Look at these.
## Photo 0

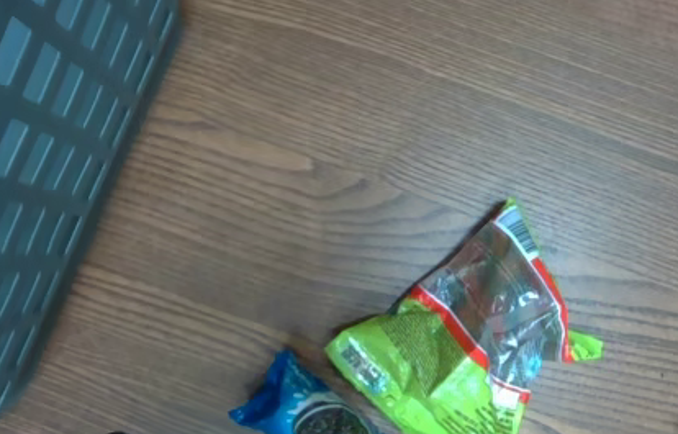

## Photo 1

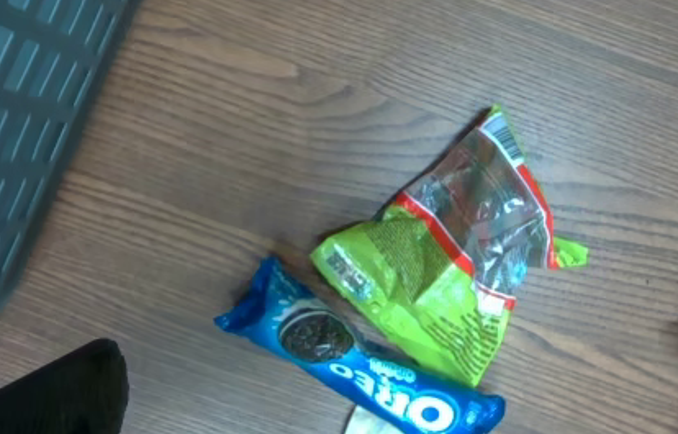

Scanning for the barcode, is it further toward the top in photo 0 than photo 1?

no

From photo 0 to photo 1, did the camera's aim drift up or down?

down

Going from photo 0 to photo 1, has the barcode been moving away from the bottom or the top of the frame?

the bottom

